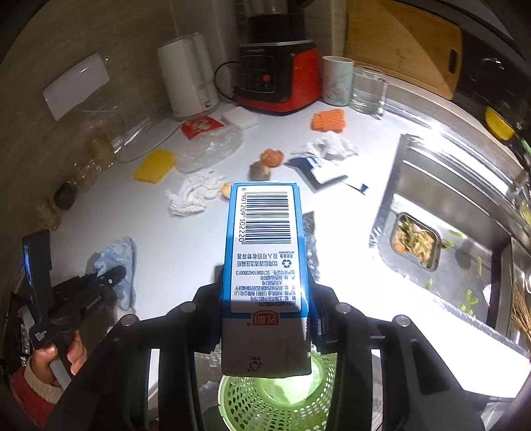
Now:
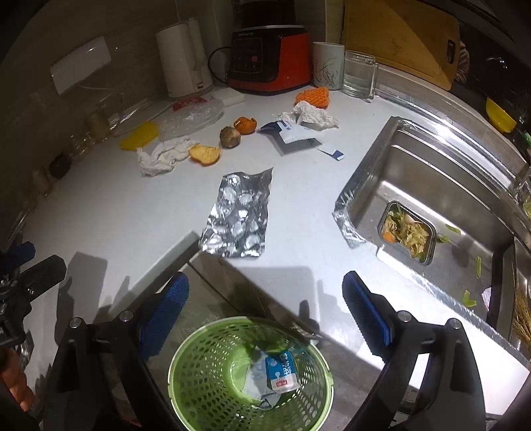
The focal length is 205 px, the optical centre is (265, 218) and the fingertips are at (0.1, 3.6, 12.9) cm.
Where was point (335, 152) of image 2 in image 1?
[361, 186]
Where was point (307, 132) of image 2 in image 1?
[336, 168]
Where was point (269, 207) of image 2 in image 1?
[315, 250]
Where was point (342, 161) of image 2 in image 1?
[368, 195]
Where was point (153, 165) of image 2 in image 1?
[185, 208]
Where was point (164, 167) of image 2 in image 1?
[197, 208]
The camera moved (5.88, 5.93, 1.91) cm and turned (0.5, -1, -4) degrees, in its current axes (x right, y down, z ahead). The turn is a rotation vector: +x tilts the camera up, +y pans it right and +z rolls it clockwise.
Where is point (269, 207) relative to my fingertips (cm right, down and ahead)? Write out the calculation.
Match in image 1: (315, 250)
Lens distortion: small
Corrected for the turn = (315, 250) rotated by (-0.5, 1, 4) degrees = (316, 256)
Parallax in y = 256 − 207 = 49 px
Pixels from centre = 256 − 218 = 38 px
Depth = (focal length × move down − pixels from centre × move ahead) ÷ parallax = (205 × 5.93 − 38 × 1.91) ÷ 49 = (1215.65 − 72.58) ÷ 49 = 1143.07 ÷ 49 = 23.3 cm
Right of the camera = (x − centre x) × depth ÷ focal length = (269 − 265) × 23.3 ÷ 205 = 0.5 cm
Down from the camera = (y − centre y) × depth ÷ focal length = (207 − 218) × 23.3 ÷ 205 = -1.3 cm
From the fingertips = (right, down, depth) − fingertips = (0.5, -1.3, 23.3) − (0.1, 3.6, 12.9) = (0.4, -4.9, 10.4) cm
If I closed now, would that point be between the fingertips? no
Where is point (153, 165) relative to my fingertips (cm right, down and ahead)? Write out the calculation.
Match in image 1: (185, 208)
Lens distortion: too large to triangulate
Depth ≈ 27.3 cm
Right of the camera ≈ -17.2 cm
Down from the camera ≈ -8.1 cm
From the fingertips = (right, down, depth) − fingertips = (-17.2, -8.1, 27.3) − (0.1, 3.6, 12.9) = (-17.3, -11.7, 14.4) cm
If I closed now, would that point be between the fingertips? no
